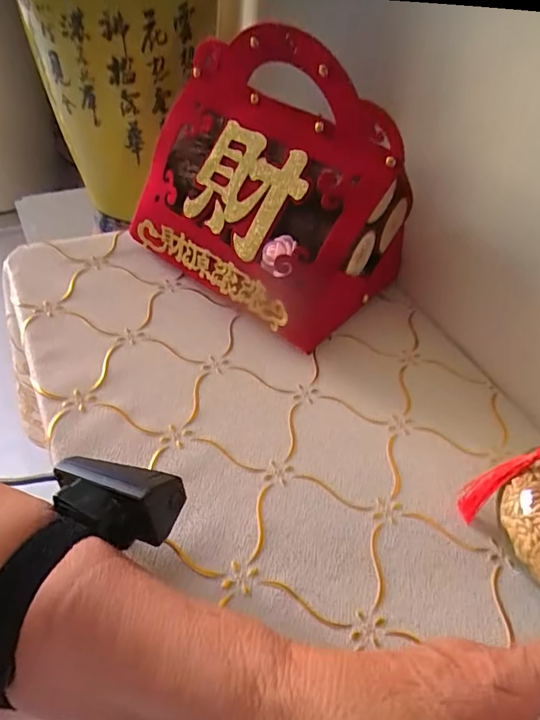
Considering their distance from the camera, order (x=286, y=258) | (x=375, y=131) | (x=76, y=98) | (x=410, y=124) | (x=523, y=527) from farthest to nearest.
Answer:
(x=76, y=98), (x=410, y=124), (x=286, y=258), (x=375, y=131), (x=523, y=527)

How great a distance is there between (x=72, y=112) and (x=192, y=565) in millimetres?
505

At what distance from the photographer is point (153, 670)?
0.627 feet

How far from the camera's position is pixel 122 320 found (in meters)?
0.408

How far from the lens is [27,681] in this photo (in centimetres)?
19.9

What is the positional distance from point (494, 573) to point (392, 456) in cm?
9.3

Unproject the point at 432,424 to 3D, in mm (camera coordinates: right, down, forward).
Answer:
(123, 49, 370)

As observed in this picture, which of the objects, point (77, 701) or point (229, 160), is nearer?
point (77, 701)

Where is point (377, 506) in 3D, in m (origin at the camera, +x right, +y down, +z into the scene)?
(0.071, 0.096, 0.320)

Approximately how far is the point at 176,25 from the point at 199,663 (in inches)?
21.04

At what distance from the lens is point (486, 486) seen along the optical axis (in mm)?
304

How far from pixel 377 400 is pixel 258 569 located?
16.0 cm

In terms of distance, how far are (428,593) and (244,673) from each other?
5.61 inches

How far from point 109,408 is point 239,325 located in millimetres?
128

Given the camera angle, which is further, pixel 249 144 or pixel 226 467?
pixel 249 144

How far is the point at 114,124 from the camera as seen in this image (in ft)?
1.766

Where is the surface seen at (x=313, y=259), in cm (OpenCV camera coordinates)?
(3.2, -7.4, 35.9)

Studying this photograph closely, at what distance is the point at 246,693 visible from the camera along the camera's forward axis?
7.17 inches

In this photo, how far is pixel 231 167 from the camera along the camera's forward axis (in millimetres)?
391

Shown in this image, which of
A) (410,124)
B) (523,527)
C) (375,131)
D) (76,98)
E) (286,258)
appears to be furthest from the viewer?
(76,98)

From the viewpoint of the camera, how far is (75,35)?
0.463 m

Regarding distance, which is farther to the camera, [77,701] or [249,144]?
[249,144]

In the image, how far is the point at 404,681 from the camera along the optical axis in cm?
18.0
